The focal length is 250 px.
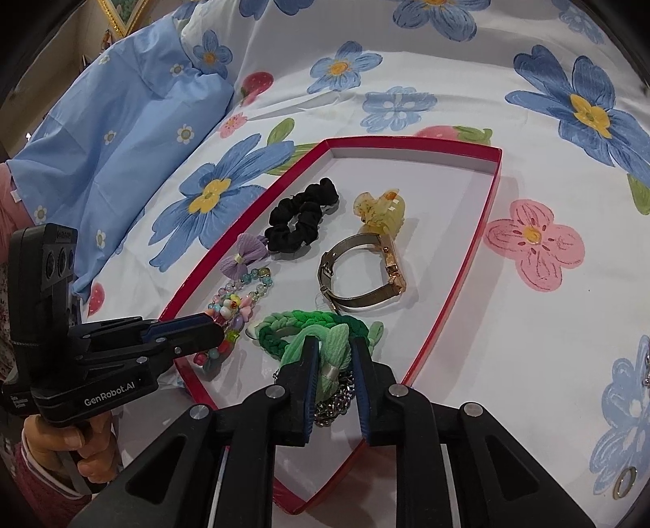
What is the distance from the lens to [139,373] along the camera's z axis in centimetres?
9.3

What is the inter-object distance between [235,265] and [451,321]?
175 millimetres

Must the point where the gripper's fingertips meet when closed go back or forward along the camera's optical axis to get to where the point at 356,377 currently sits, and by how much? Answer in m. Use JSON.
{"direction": "back", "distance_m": 0.038}

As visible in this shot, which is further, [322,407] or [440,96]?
[440,96]

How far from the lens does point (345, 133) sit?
30.1cm

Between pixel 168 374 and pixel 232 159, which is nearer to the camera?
pixel 168 374

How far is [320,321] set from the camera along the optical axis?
15.1 centimetres

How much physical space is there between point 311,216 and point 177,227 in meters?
0.254

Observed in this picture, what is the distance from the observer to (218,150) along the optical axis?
0.425 meters

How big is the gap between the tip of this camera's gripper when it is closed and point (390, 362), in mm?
34

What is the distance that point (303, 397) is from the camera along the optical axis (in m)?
0.077

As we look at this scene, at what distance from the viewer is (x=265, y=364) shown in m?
0.161

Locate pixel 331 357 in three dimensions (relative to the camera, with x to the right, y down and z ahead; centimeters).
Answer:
(0.1, 3.6, 11.2)

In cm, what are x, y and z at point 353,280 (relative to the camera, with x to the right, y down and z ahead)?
(1.6, 0.1, 17.4)

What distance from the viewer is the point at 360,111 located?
308 mm

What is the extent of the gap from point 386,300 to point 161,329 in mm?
156

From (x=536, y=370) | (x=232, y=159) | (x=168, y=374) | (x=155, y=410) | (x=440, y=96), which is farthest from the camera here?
(x=232, y=159)

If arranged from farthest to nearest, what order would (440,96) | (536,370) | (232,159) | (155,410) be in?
(232,159), (440,96), (155,410), (536,370)

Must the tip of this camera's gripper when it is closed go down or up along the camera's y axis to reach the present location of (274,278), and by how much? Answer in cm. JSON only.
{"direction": "up", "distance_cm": 3.7}

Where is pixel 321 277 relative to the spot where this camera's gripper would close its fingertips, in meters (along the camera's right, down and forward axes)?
(-0.008, -0.037, 0.047)

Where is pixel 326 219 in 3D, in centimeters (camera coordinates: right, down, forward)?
(-0.3, -5.4, 22.3)

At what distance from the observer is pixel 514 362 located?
0.103 m

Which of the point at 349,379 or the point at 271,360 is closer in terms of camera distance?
the point at 349,379

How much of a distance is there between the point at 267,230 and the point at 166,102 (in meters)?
0.605

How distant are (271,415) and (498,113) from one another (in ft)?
1.145

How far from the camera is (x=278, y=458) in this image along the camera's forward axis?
0.382 feet

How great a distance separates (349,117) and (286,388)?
1.201 feet
